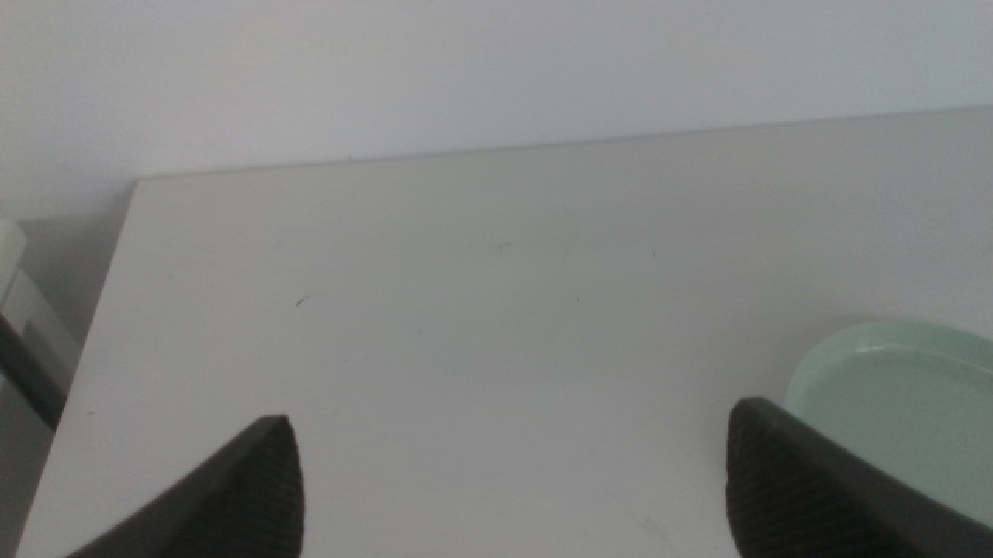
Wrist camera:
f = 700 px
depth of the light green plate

42.9 cm

